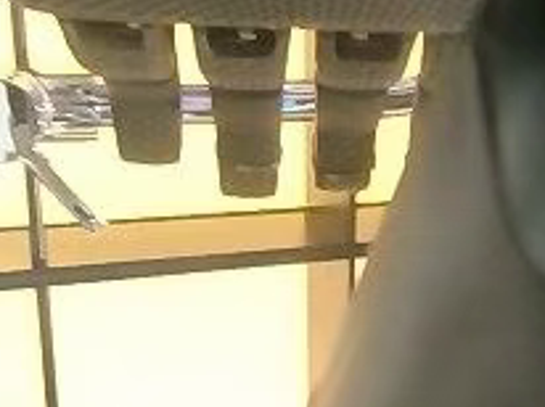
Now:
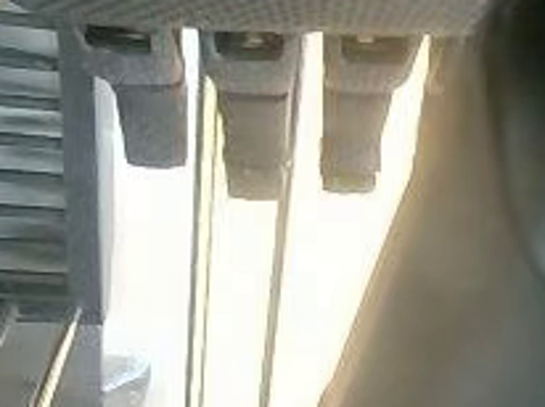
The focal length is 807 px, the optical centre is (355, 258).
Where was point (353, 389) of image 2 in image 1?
on the gripper
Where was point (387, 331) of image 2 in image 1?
on the gripper
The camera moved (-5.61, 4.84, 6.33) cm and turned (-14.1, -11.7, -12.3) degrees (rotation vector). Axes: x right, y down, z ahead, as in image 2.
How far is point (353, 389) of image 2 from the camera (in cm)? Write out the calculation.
Match in image 1: it moves with the camera, so can't triangulate
Estimated depth ≈ 6.7 cm
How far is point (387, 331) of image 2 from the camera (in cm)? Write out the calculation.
Match in image 1: it moves with the camera, so can't triangulate
Estimated depth ≈ 6.3 cm
